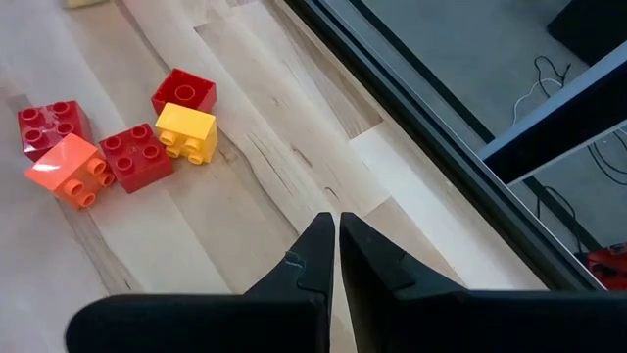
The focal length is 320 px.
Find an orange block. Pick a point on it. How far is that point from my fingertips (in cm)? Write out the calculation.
Where the fingertips would meet: at (343, 229), depth: about 10.9 cm
Orange block: at (71, 171), depth: about 17.2 cm
Forward = object depth - fingertip depth = 17.2 - 10.9 = 6.3 cm
Right of the fingertips: about -14.2 cm
Down from the fingertips: about -2.1 cm
Total distance = sqrt(forward^2 + right^2 + down^2) = sqrt(6.3^2 + (-14.2)^2 + (-2.1)^2) = 15.7 cm
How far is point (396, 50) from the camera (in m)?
1.607
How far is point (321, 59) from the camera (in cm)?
29.0
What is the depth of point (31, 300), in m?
0.169
